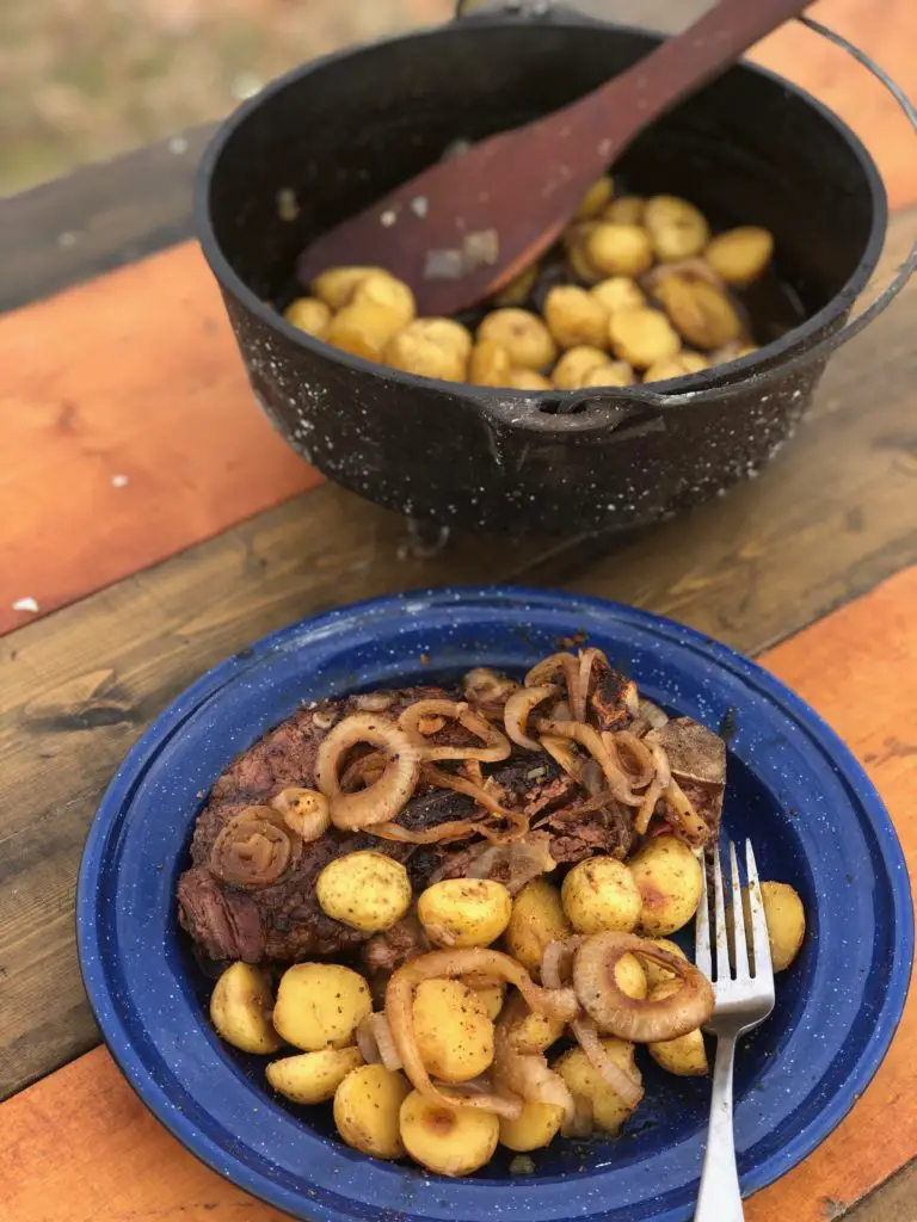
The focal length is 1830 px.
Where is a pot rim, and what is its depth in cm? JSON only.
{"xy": [595, 397], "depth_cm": 64.3}
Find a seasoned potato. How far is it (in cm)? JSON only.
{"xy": [453, 1030], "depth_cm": 61.3}
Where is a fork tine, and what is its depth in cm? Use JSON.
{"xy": [757, 918], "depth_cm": 66.5}
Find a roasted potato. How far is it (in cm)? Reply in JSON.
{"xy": [448, 1135], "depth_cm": 59.9}
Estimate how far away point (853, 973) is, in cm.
64.2
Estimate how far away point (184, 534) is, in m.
0.855
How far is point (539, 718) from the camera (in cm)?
70.0
